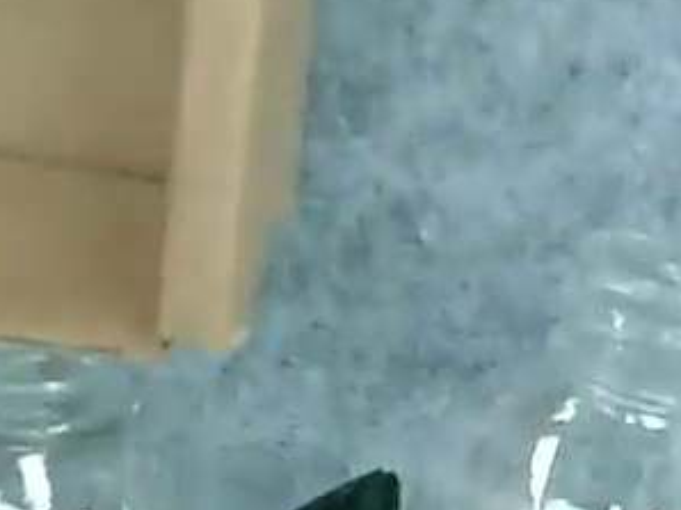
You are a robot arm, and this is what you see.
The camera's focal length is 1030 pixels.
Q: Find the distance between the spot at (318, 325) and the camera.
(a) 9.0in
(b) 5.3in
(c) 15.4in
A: (b) 5.3in
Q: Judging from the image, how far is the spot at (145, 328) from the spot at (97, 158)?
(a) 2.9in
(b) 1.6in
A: (b) 1.6in
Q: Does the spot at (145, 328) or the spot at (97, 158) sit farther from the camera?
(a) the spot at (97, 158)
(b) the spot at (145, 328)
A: (a) the spot at (97, 158)
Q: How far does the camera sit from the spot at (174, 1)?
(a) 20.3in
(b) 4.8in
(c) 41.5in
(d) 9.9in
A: (b) 4.8in
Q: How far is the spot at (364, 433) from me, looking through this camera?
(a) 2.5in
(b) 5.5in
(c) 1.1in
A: (b) 5.5in
